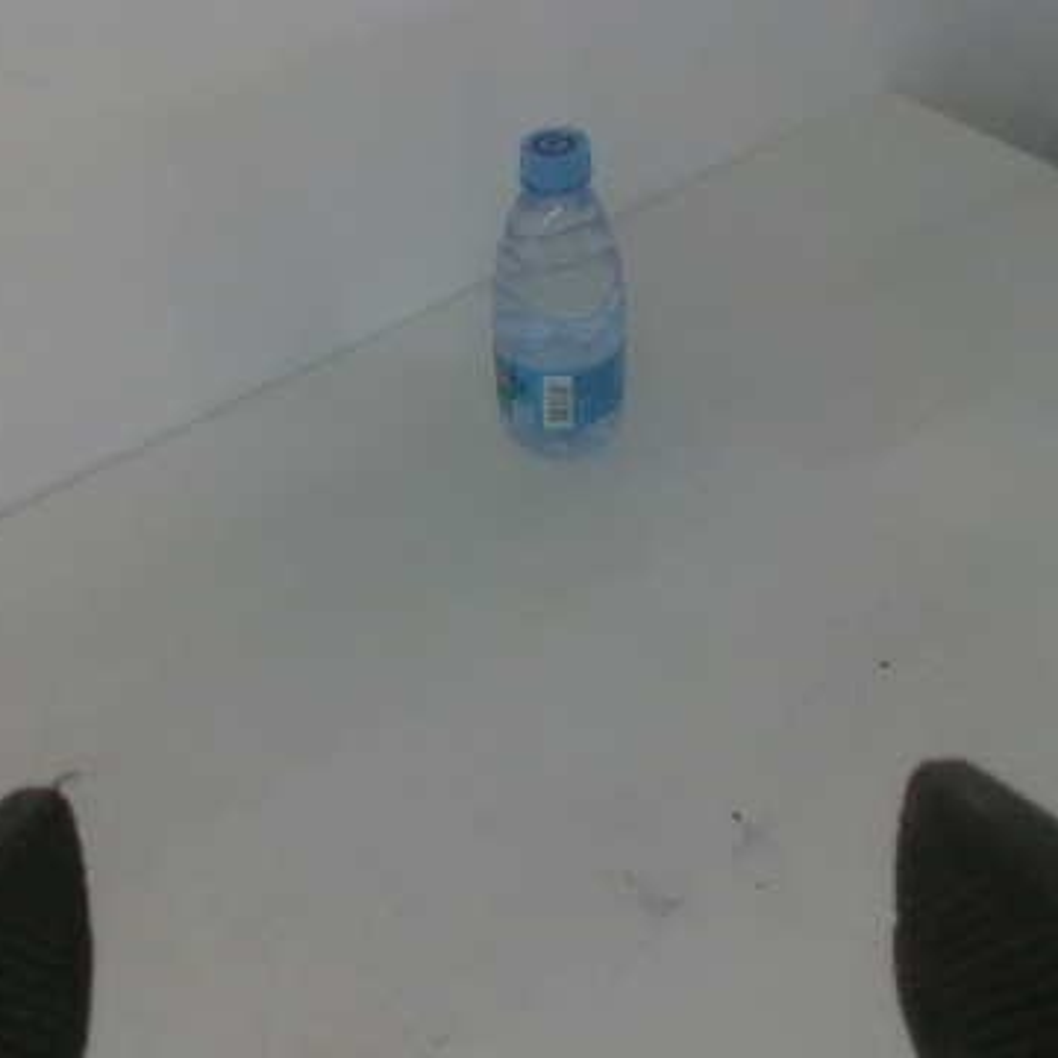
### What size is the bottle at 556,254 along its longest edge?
Approximately 0.163 meters.

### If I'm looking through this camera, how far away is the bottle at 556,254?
Approximately 0.601 meters.

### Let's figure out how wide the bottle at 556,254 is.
Approximately 0.060 meters.

